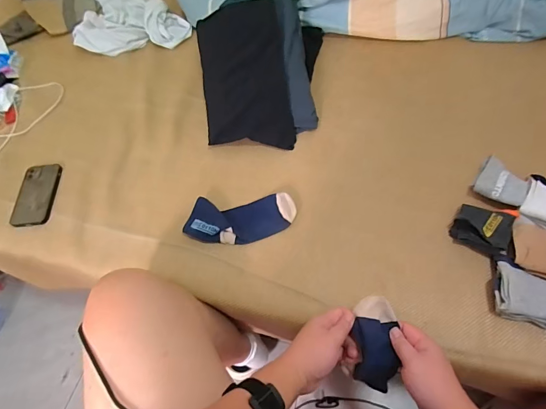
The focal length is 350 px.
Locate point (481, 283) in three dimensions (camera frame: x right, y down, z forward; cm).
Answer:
(35.0, 13.3, 56.7)

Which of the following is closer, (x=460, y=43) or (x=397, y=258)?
(x=397, y=258)

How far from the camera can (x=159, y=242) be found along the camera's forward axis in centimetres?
69.1

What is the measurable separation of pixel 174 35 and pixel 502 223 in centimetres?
90.4

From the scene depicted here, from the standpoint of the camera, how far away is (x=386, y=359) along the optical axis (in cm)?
49.3

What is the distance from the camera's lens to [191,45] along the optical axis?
96.6 cm

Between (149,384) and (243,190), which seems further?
(243,190)

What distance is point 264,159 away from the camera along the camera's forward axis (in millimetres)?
764

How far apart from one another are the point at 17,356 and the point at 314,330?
3.151ft

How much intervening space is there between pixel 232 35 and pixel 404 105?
410mm

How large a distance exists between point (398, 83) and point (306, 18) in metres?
0.289

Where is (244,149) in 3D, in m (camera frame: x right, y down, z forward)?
(-0.061, -0.120, 0.778)

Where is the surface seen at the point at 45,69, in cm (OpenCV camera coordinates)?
(-58.5, -34.8, 95.6)

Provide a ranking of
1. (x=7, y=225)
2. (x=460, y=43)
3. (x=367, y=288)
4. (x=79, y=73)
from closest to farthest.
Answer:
(x=367, y=288) < (x=7, y=225) < (x=460, y=43) < (x=79, y=73)

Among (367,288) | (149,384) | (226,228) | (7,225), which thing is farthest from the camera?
(7,225)

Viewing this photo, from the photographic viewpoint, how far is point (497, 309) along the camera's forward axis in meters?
0.539

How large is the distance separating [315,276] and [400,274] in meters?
0.149

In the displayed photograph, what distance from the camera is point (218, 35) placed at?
774 millimetres

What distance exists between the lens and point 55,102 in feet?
2.948

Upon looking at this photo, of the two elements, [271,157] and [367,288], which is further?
[271,157]

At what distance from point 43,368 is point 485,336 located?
107.4cm

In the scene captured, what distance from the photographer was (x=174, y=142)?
80.6cm

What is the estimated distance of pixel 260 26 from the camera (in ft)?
2.488
